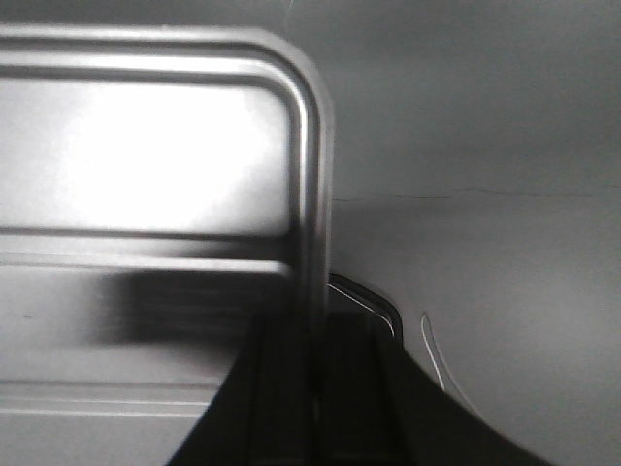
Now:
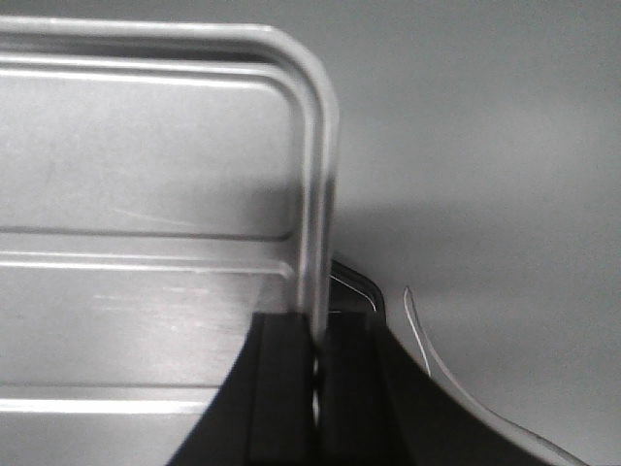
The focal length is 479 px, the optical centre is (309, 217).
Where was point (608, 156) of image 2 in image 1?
out of view
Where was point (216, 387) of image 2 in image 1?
hidden
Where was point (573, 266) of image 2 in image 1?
[595, 294]
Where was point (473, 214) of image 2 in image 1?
[492, 239]
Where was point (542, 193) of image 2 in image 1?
[564, 220]
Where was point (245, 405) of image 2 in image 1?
on the gripper
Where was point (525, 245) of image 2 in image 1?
[546, 272]
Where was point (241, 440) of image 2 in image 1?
on the gripper
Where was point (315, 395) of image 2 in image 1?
on the gripper
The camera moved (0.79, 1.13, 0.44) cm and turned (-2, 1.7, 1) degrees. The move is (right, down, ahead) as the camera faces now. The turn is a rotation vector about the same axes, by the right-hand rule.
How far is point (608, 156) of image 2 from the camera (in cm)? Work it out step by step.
Match in image 1: out of view, so can't triangulate
Estimated depth ≈ 98.8 cm
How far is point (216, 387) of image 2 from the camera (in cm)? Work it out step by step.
Match in image 1: hidden, so can't triangulate
Estimated depth ≈ 14.4 cm
